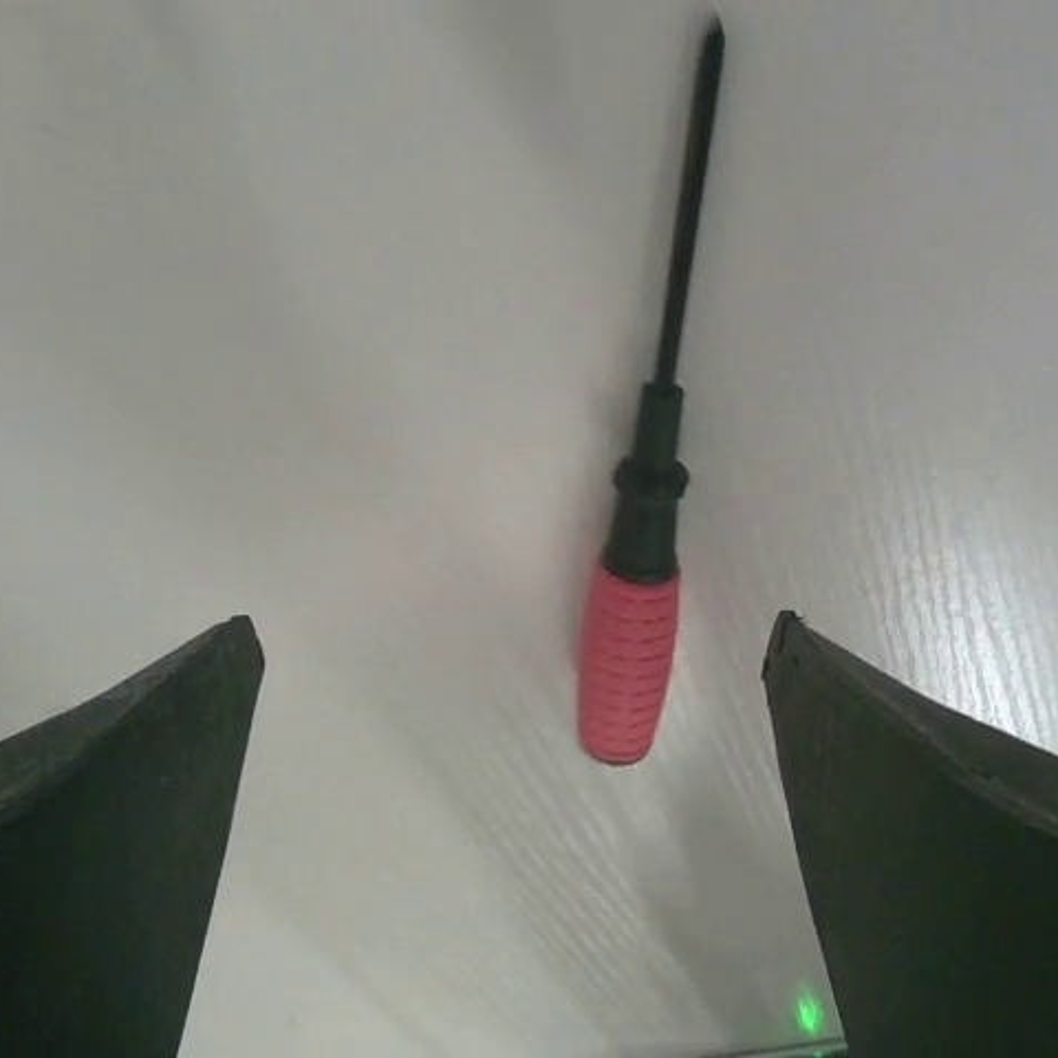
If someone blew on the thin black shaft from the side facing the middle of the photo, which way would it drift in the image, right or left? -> right
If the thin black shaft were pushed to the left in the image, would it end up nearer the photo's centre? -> yes
